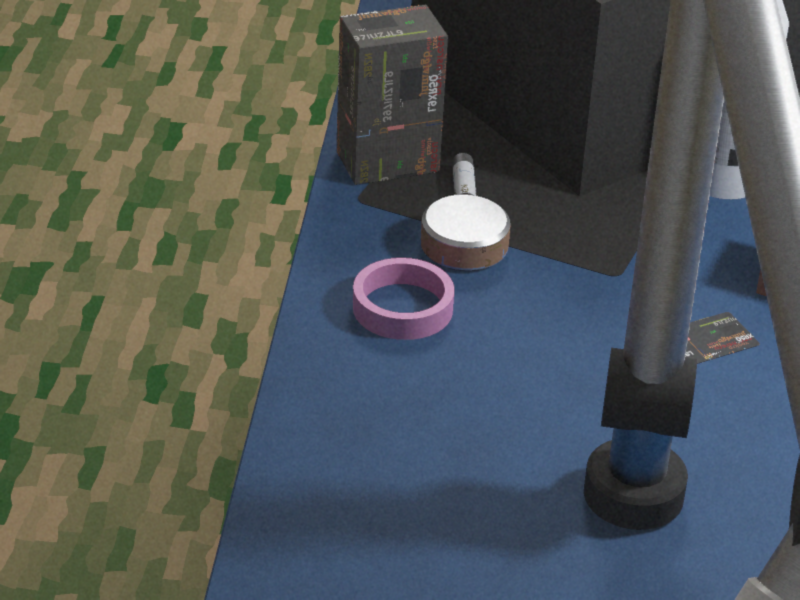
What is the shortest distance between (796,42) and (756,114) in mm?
811

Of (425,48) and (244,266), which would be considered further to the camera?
(244,266)

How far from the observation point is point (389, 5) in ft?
7.785

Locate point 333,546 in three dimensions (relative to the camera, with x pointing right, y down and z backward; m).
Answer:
(-0.054, 0.199, -1.670)

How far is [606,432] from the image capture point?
179.5cm

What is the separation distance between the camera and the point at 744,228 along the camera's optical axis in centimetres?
204.8

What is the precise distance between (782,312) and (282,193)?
193.1 cm

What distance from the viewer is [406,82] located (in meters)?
2.024

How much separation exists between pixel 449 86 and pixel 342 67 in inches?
7.83

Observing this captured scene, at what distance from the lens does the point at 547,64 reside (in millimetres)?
2051

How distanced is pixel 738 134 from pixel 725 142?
67.1cm

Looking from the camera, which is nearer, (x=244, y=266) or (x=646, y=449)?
(x=646, y=449)

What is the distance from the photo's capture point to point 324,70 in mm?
3485

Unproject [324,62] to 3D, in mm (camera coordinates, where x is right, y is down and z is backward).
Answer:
(-128, -403, -3505)

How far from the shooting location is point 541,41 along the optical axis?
2.046m

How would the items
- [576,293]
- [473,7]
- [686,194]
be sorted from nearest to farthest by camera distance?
1. [686,194]
2. [576,293]
3. [473,7]

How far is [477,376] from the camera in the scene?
1.849 metres

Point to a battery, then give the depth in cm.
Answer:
(463, 175), 206.3 cm
